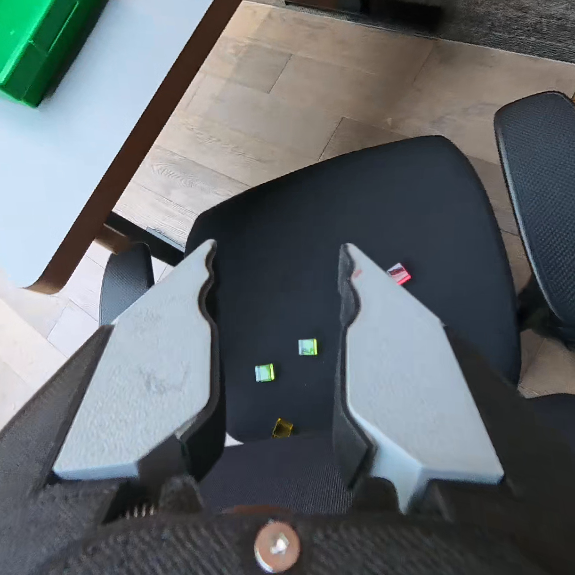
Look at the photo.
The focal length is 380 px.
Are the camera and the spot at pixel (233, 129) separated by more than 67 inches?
No.
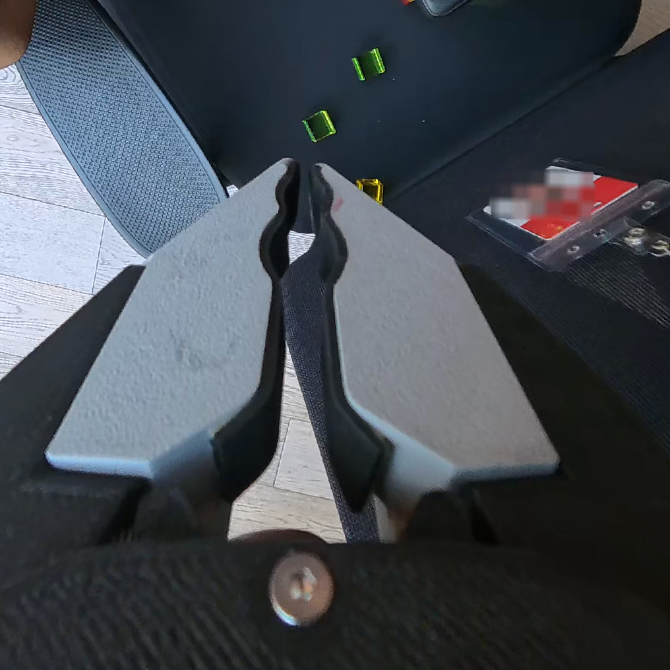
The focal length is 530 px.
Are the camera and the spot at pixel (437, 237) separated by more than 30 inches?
No.
